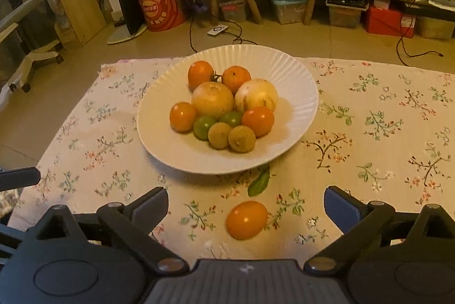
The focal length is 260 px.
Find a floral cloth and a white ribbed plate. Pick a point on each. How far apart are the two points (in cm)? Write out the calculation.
Floral cloth: at (403, 137), depth ≈ 25.6 cm
White ribbed plate: at (293, 88), depth ≈ 29.7 cm
Difference across the image ≈ 13.8 cm
Depth difference = 29.7 − 25.6 = 4.1 cm
Straight-line distance = √(difference across the image² + depth difference²) = √(13.8² + 4.1²) = 14.4 cm
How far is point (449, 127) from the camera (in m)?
0.251
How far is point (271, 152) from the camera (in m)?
0.233
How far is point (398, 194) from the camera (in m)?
0.214
